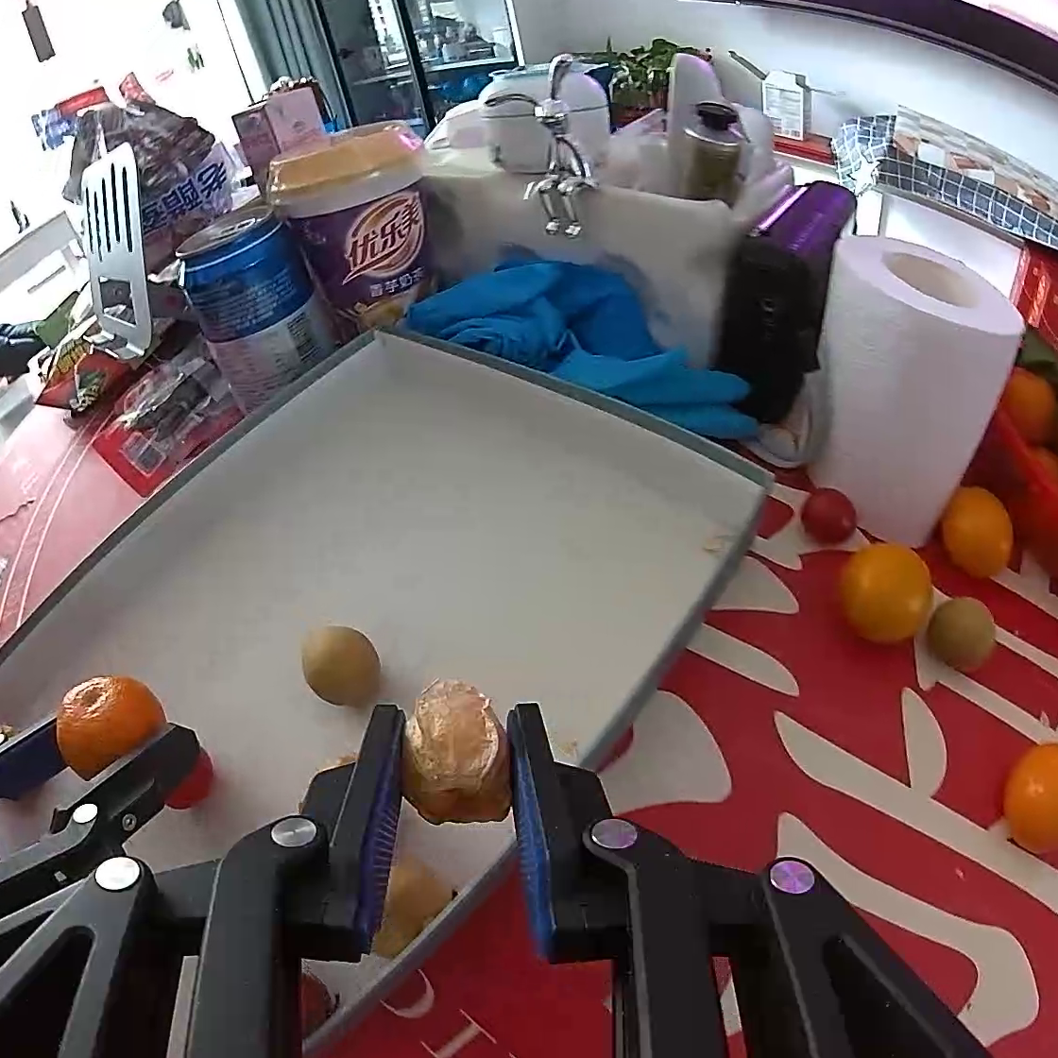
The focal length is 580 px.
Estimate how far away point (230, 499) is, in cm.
26.3
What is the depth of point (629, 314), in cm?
23.6
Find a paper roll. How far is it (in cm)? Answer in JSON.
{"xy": [921, 342], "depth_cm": 13.2}
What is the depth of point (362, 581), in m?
0.225
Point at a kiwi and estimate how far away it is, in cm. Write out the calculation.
Pixel: (338, 661)
Opposite edges: (341, 625), (341, 705)
Apparent span = 705 − 625 = 80 px
True span ≈ 2.6 cm
Distance from the camera = focal length × true span / apparent span = 580 × 2.6 / 80 = 18.9 cm
